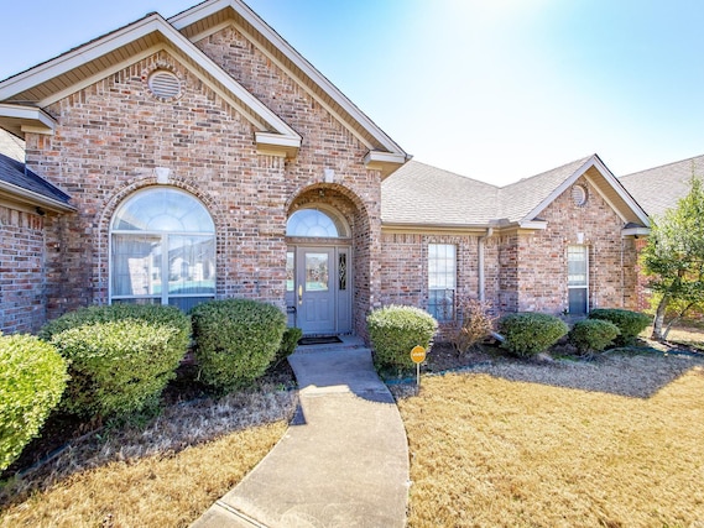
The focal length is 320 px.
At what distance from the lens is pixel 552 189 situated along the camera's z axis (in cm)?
889

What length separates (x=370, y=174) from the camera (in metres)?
7.49

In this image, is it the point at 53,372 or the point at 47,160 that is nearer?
the point at 53,372

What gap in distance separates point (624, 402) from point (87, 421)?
7705 millimetres

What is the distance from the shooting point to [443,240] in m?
8.83

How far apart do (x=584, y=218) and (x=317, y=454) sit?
9841mm

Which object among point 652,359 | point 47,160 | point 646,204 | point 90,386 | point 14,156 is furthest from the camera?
point 646,204

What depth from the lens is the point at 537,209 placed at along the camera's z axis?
8.46 metres

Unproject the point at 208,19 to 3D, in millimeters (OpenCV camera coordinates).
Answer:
(-3042, -5163, 6538)

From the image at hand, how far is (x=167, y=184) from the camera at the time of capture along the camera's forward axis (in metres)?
5.67

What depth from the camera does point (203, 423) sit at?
3.89 metres

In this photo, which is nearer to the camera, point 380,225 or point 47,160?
point 47,160

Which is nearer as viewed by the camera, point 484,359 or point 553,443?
point 553,443

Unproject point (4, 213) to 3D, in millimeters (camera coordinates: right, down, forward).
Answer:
(-5124, -744, 4406)

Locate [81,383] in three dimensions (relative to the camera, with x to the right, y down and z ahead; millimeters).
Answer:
(-3101, 1372, 3463)

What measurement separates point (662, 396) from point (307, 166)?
776 centimetres

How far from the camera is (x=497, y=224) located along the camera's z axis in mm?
8817

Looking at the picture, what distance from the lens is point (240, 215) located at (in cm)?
601

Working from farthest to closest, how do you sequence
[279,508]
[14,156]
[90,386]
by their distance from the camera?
[14,156], [90,386], [279,508]

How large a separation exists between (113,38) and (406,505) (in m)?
7.79

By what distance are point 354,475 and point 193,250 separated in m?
4.75

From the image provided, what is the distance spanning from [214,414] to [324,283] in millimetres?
4663

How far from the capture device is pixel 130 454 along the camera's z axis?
321cm
